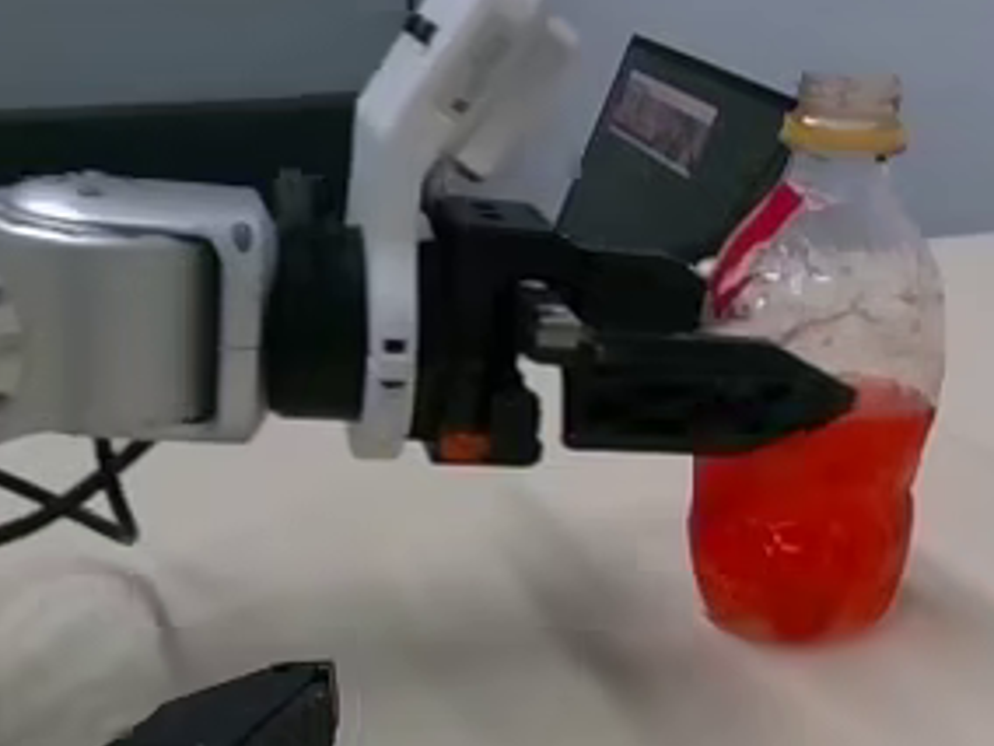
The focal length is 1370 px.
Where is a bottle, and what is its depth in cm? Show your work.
Position in the image: (824, 446)
Edge pixels: (800, 644), (847, 78)
Apparent span = sqrt((847 - 800)^2 + (644 - 78)^2) = 568 px
True span: about 15.7 cm
Depth = focal length * true span / apparent span = 1370 * 15.7 / 568 = 37.9 cm
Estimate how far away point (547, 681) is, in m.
0.368
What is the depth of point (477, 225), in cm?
32.9
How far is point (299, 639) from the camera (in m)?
0.385
